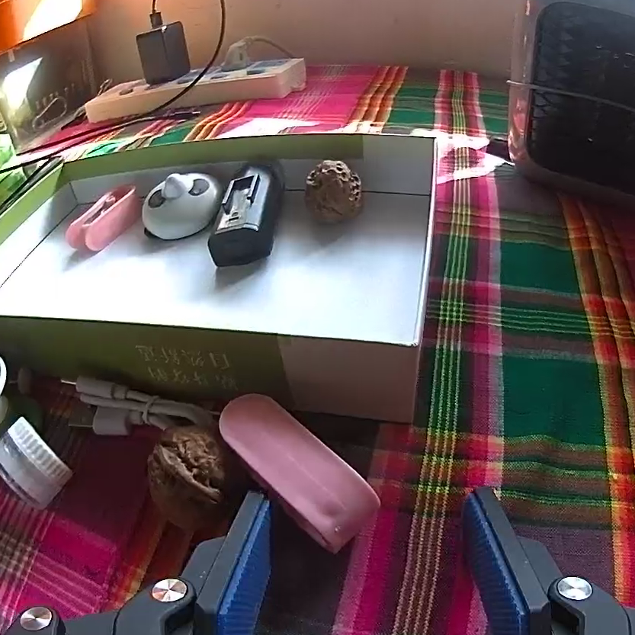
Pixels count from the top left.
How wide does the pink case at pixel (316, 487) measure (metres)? Maybe 0.018m.
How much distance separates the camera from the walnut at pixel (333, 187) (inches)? Looks like 7.8in.
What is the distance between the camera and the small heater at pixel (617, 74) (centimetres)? It's roughly 17.0cm from the lens.
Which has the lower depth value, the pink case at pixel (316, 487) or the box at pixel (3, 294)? That would be the pink case.
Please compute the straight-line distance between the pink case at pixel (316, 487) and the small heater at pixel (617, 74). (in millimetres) About 231mm, straight-line.
